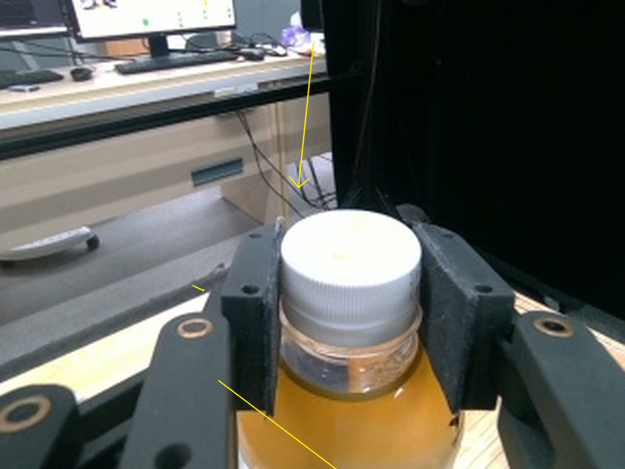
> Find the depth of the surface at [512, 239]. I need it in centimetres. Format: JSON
{"value_cm": 144}
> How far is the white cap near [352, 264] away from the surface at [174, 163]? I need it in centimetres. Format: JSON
{"value_cm": 150}
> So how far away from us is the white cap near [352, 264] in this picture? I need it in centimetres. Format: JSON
{"value_cm": 8}
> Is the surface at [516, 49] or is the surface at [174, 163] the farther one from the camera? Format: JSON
{"value": "surface at [174, 163]"}
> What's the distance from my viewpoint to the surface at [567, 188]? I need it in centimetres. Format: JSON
{"value_cm": 124}
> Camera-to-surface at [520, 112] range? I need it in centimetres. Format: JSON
{"value_cm": 127}
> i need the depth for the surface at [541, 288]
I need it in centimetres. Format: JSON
{"value_cm": 140}
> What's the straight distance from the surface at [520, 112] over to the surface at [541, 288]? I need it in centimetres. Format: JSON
{"value_cm": 57}
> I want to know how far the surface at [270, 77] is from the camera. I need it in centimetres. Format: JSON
{"value_cm": 152}
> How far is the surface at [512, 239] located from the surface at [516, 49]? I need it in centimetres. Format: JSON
{"value_cm": 60}
